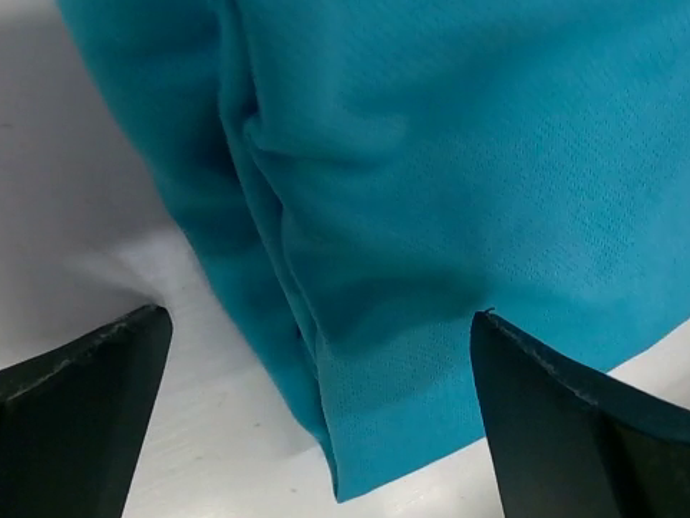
[INFO] more remote of the spot at x=129, y=56 and the spot at x=395, y=428: spot at x=395, y=428
[INFO] distance camera to the spot at x=626, y=33 (cm): 13
[INFO] the spot at x=464, y=307 distance to camera (cm): 16
[INFO] the spot at x=644, y=401 camera range (cm): 9
